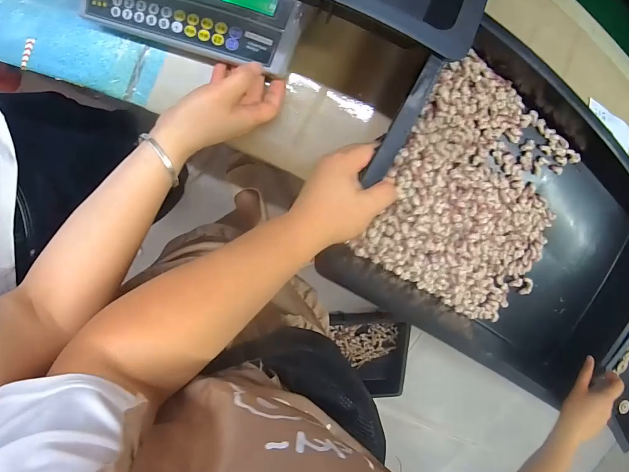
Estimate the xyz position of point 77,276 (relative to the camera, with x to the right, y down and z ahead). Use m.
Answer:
(-0.192, 0.031, 0.270)

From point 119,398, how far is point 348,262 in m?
0.290

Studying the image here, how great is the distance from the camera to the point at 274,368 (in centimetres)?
37.8

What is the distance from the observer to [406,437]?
1.385 meters

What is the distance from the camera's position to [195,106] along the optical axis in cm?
31.2

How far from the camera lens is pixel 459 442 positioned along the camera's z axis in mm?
1398

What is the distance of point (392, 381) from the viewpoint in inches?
51.00

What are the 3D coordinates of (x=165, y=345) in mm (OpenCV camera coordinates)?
(-103, 77, 247)

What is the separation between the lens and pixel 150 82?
0.400 meters

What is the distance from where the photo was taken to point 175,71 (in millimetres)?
406

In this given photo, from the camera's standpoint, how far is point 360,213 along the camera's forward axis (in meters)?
0.320

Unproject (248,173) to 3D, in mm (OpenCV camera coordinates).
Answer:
(-183, -179, 1069)

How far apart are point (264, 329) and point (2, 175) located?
35.0 cm

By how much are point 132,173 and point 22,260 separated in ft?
0.500

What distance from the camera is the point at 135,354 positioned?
0.763 ft

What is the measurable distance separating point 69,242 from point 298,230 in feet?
0.651

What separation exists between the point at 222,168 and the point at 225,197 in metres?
0.086
